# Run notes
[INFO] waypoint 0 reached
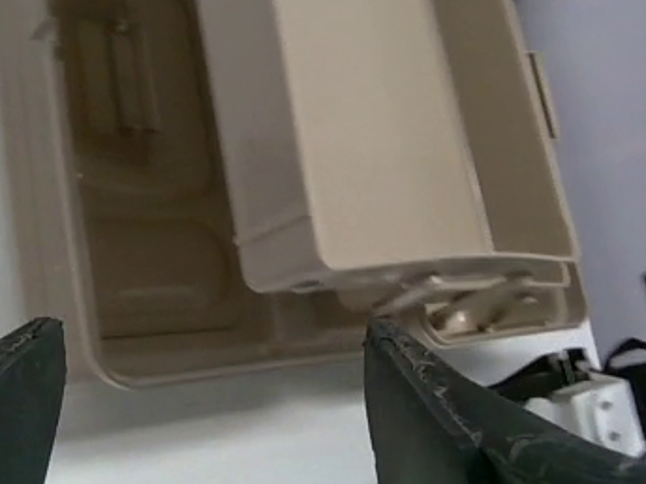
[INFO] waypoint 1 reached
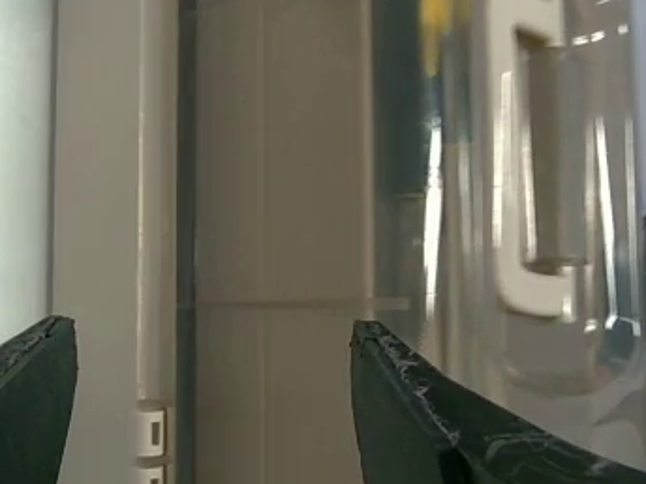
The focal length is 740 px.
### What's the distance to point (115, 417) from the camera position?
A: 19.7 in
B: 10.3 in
B: 10.3 in

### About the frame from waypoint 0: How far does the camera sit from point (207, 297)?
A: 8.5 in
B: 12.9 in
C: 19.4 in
C: 19.4 in

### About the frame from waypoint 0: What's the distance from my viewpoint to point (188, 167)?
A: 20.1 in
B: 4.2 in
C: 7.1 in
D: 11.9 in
A: 20.1 in

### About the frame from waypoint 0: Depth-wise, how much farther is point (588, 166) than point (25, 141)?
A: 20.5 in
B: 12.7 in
A: 20.5 in

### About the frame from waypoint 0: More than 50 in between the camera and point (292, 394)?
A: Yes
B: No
B: No

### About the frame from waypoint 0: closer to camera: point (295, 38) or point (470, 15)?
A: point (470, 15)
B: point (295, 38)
B: point (295, 38)

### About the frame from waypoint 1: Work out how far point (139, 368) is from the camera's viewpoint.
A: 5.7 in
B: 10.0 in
B: 10.0 in

